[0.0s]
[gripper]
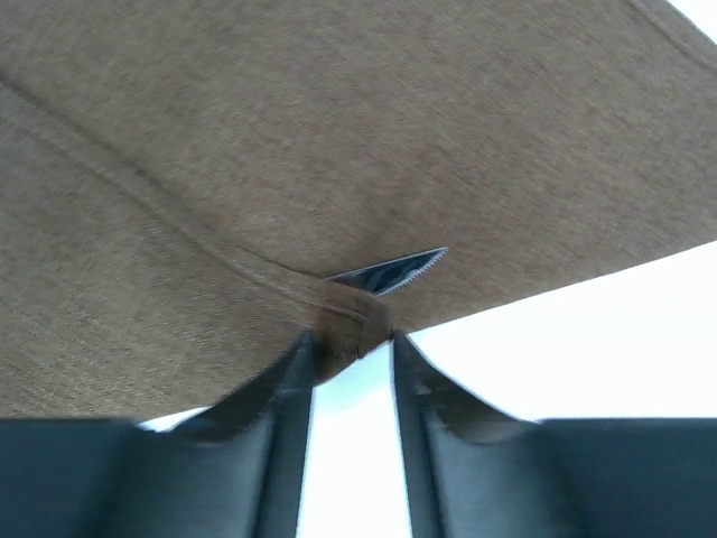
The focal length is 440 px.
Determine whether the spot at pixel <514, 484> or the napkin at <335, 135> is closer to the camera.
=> Looking at the spot at pixel <514, 484> and the napkin at <335, 135>, the camera sits closer to the spot at pixel <514, 484>.
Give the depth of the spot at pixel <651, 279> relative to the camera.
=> The z-distance from the camera to the spot at pixel <651, 279> is 20.0 cm.
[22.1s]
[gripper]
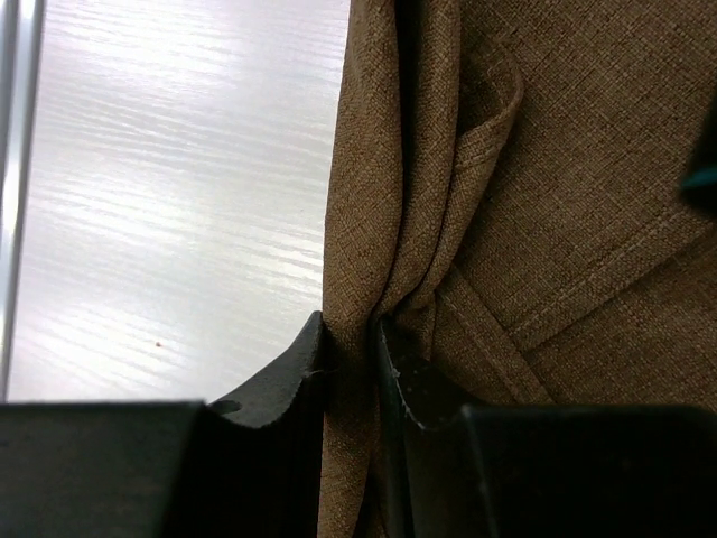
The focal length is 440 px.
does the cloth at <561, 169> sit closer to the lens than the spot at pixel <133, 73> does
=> Yes.
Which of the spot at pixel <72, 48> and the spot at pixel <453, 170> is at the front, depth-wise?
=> Of the spot at pixel <72, 48> and the spot at pixel <453, 170>, the lower depth value goes to the spot at pixel <453, 170>.
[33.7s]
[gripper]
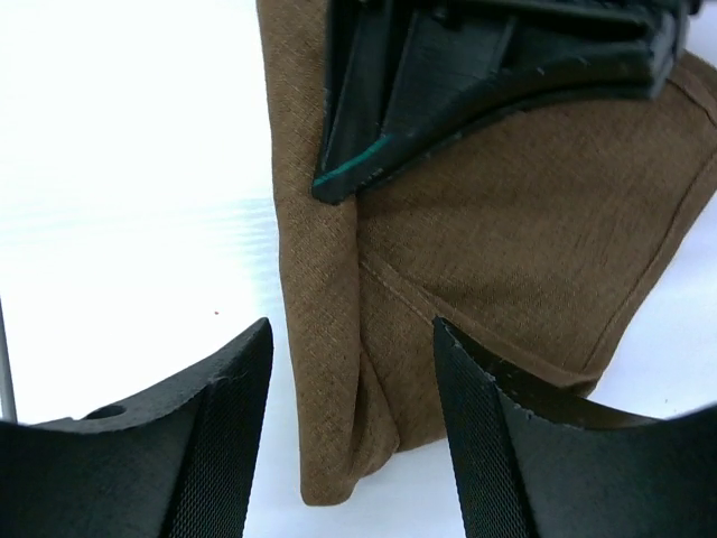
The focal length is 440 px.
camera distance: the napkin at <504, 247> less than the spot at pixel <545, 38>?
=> No.
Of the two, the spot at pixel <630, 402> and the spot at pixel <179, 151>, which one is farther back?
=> Depth comparison of the spot at pixel <630, 402> and the spot at pixel <179, 151>: the farther is the spot at pixel <630, 402>.
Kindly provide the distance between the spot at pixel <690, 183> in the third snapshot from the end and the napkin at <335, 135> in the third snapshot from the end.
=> Taking depth into account, the spot at pixel <690, 183> in the third snapshot from the end and the napkin at <335, 135> in the third snapshot from the end are 16.1 cm apart.
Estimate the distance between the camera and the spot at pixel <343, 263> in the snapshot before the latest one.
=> Relative to the camera, the spot at pixel <343, 263> in the snapshot before the latest one sits at a depth of 13.0 cm.
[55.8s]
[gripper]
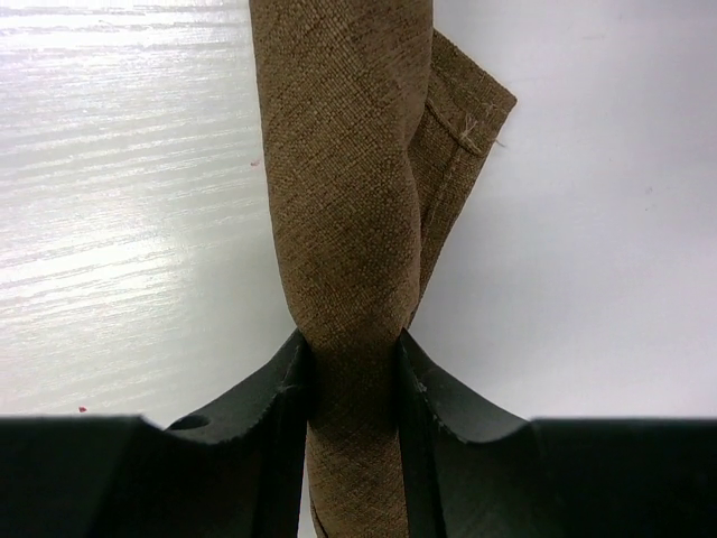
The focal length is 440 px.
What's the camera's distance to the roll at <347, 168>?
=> The estimated depth of the roll at <347, 168> from the camera is 10.7 cm.
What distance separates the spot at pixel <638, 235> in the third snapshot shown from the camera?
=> The image puts the spot at pixel <638, 235> in the third snapshot shown at a depth of 22.1 cm.
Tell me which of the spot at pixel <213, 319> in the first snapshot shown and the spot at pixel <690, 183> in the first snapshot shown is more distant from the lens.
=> Of the spot at pixel <213, 319> in the first snapshot shown and the spot at pixel <690, 183> in the first snapshot shown, the one farther from the camera is the spot at pixel <690, 183> in the first snapshot shown.
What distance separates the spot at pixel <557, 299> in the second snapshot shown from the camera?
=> Looking through the camera, the spot at pixel <557, 299> in the second snapshot shown is about 13.1 cm away.
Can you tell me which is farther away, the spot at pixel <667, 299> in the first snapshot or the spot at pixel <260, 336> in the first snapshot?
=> Of the pair the spot at pixel <667, 299> in the first snapshot and the spot at pixel <260, 336> in the first snapshot, the one farther out is the spot at pixel <667, 299> in the first snapshot.
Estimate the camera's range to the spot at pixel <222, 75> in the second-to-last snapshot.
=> Looking through the camera, the spot at pixel <222, 75> in the second-to-last snapshot is about 19.5 cm away.
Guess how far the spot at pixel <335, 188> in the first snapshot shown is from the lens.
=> The z-distance from the camera to the spot at pixel <335, 188> in the first snapshot shown is 16.4 cm.
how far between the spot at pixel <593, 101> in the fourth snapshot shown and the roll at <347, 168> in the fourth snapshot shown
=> As the crow flies, the spot at pixel <593, 101> in the fourth snapshot shown to the roll at <347, 168> in the fourth snapshot shown is 11.2 cm.
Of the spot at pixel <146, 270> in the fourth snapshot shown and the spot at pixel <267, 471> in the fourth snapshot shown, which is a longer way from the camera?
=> Of the spot at pixel <146, 270> in the fourth snapshot shown and the spot at pixel <267, 471> in the fourth snapshot shown, the more remote from the camera is the spot at pixel <146, 270> in the fourth snapshot shown.
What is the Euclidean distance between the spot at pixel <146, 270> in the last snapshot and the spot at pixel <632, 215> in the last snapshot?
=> The spot at pixel <632, 215> in the last snapshot lies at a distance from the spot at pixel <146, 270> in the last snapshot of about 18.7 cm.
